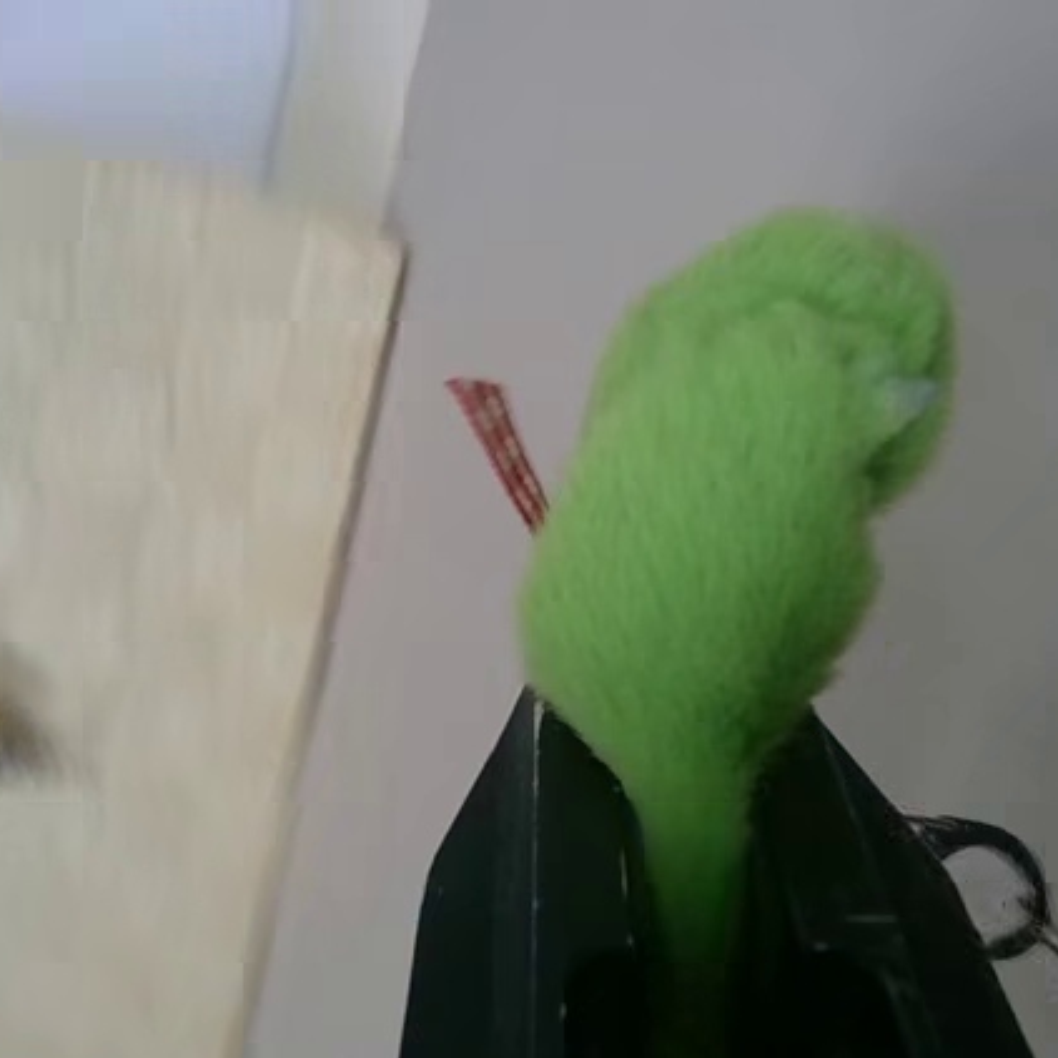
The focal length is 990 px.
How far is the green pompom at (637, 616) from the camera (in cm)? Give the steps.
Real size: about 2.2 cm
Edge pixels: (527, 579), (826, 681)
Size in pixels = sqrt((826 - 527)^2 + (681 - 579)^2) = 316 px
Depth = focal length * real size / size in pixels = 990 * 2.2 / 316 = 6.9 cm
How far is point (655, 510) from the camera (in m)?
0.065
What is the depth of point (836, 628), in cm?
6.7
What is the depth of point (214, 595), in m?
0.321
